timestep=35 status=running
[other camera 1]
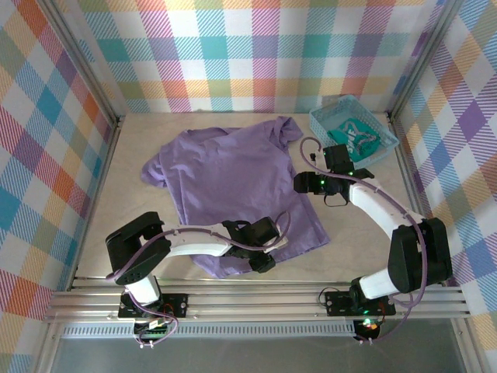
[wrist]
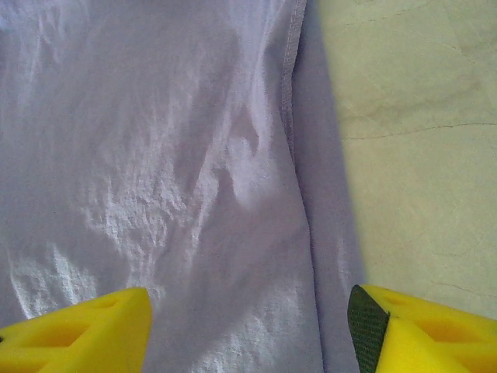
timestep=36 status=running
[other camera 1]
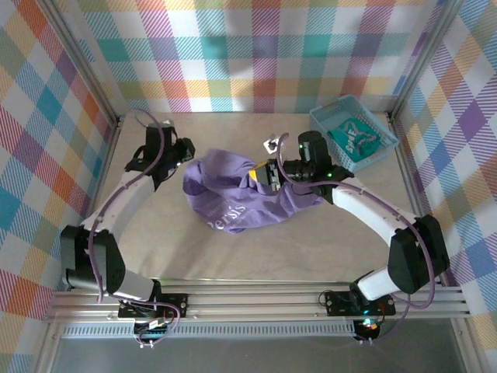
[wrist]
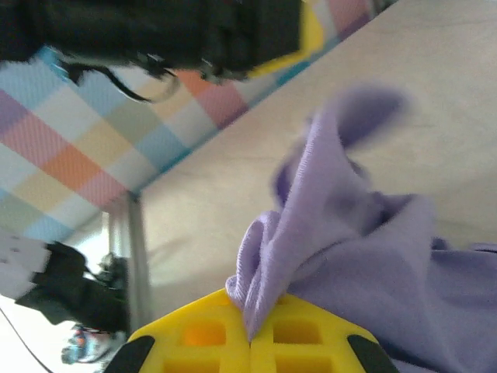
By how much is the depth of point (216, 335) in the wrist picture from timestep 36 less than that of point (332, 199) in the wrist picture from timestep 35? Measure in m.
0.111 m

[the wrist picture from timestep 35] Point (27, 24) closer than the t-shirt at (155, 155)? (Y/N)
N

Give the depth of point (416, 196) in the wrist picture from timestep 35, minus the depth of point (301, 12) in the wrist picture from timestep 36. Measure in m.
-0.048 m

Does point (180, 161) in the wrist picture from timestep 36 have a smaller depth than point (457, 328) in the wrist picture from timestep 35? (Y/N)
N

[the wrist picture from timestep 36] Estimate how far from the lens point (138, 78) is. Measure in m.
0.600 m

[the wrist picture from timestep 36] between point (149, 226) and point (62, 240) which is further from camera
point (62, 240)

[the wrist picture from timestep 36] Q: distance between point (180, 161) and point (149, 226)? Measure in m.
0.169 m

